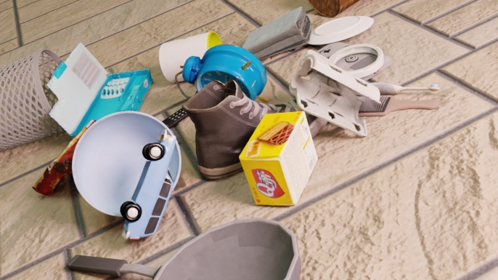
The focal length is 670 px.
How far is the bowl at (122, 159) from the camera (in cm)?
96.5
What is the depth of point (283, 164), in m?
0.86
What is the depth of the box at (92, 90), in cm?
125.1
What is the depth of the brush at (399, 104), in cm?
99.2
